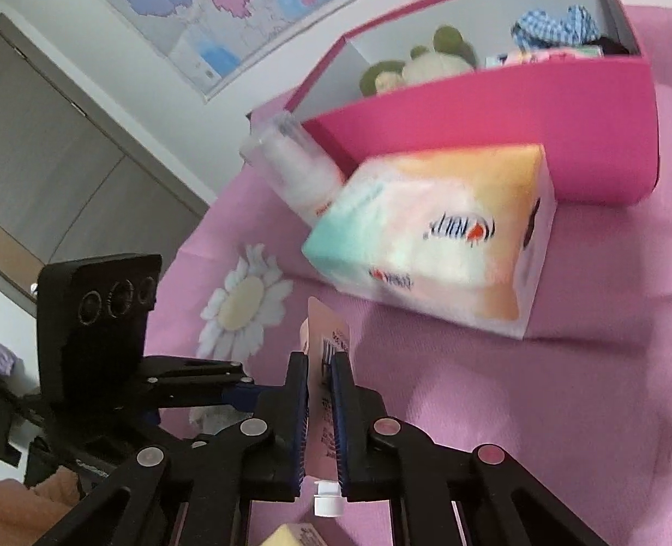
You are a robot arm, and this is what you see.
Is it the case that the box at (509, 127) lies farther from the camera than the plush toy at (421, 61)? No
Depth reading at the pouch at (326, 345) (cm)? 12.4 centimeters
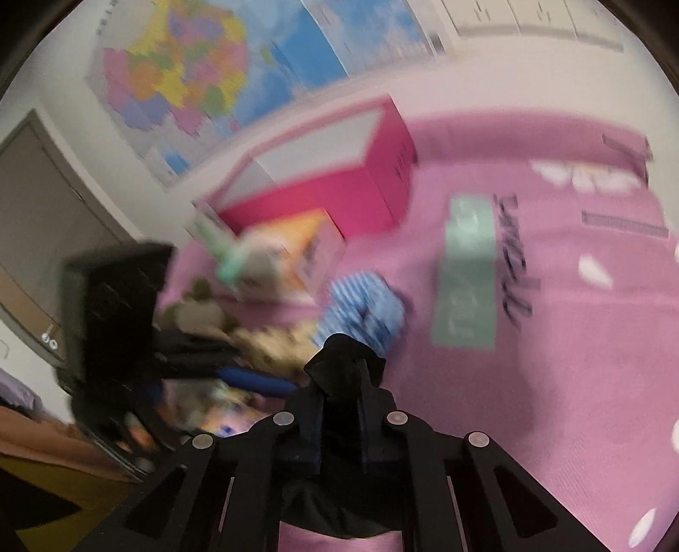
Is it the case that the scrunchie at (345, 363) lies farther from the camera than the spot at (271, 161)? No
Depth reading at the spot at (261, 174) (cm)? 46.6 centimeters
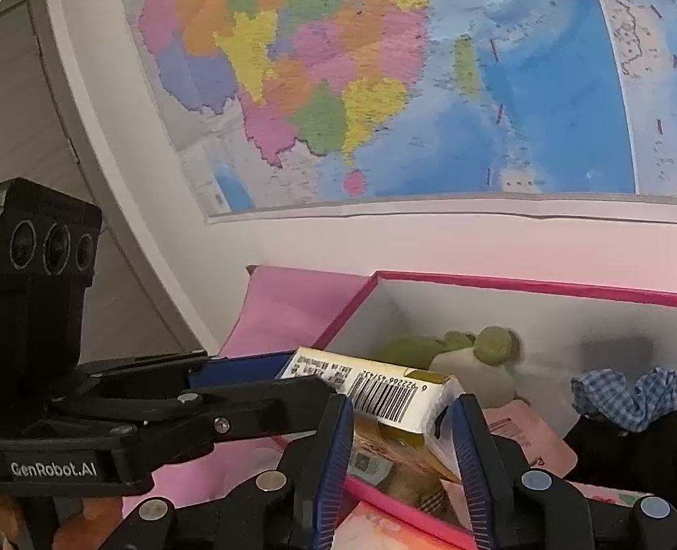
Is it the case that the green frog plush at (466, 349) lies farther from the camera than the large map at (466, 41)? Yes
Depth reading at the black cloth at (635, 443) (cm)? 16.4 centimeters
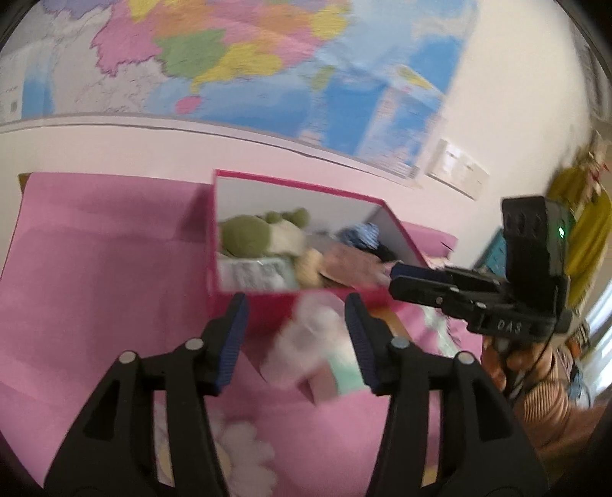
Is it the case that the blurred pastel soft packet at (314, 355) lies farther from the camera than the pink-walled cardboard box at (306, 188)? No
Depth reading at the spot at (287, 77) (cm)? 25.8 centimeters
